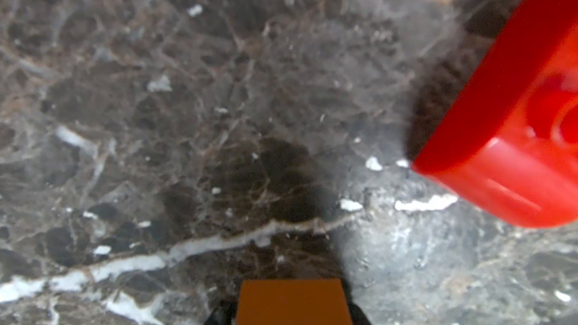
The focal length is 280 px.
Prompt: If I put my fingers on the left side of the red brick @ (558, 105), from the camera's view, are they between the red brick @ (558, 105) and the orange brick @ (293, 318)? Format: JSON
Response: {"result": "yes"}

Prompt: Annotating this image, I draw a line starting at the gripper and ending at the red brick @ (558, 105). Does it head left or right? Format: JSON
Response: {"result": "right"}

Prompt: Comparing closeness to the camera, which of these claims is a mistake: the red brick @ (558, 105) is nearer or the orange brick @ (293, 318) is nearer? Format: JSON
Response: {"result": "the orange brick is nearer"}

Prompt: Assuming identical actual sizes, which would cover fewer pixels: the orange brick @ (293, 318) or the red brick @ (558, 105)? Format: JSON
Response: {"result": "the orange brick"}

